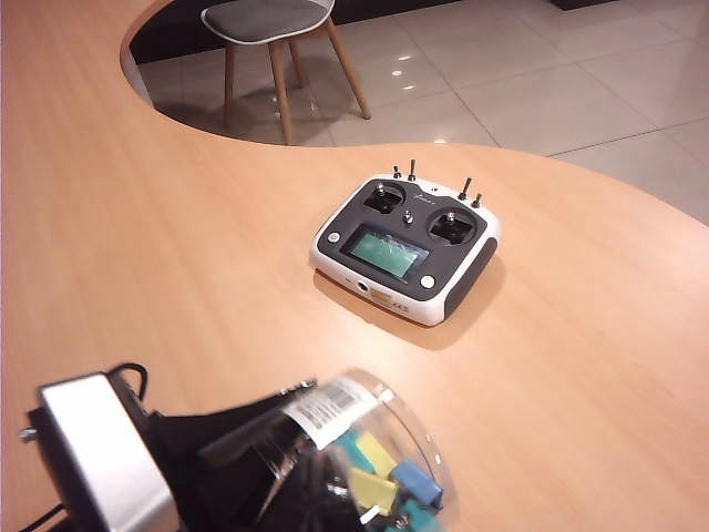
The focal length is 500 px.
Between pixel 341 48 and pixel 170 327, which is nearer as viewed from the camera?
pixel 170 327

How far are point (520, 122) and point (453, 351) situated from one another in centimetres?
181.4

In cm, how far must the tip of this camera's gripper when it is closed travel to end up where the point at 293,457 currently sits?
15.0

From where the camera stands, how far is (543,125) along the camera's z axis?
2039 mm

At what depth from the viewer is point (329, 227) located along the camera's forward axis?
21.72 inches

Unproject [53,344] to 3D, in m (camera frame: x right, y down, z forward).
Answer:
(-0.324, 0.084, 0.534)

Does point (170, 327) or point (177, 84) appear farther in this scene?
point (177, 84)

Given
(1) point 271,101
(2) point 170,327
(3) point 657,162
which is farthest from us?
(1) point 271,101

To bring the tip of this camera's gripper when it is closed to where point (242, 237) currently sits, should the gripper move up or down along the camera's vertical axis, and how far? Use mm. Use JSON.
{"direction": "up", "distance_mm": 70}

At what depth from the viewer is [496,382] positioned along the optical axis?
0.457 m

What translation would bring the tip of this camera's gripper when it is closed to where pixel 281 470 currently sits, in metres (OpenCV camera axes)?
(-0.028, 0.059, 0.140)

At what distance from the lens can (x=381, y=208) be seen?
555mm

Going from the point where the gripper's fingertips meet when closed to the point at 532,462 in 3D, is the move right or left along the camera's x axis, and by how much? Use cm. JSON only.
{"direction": "right", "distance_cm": 14.7}

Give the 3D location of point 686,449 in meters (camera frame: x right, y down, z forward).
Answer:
(0.259, 0.147, 0.402)

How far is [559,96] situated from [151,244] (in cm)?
202.2

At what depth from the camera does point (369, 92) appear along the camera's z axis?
2.357m

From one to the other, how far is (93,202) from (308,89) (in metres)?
1.898

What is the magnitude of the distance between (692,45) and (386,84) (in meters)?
1.455

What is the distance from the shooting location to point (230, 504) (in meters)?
0.238

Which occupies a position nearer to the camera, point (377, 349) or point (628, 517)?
point (628, 517)

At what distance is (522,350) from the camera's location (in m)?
0.477

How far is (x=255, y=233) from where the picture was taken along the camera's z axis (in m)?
0.625

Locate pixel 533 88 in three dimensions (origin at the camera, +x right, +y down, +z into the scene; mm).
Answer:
(763, -779, 2239)

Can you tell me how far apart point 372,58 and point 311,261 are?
227.1cm

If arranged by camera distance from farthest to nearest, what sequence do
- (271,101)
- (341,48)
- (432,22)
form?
(432,22) → (271,101) → (341,48)

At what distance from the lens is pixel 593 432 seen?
0.419 m

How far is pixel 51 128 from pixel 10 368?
49.6 cm
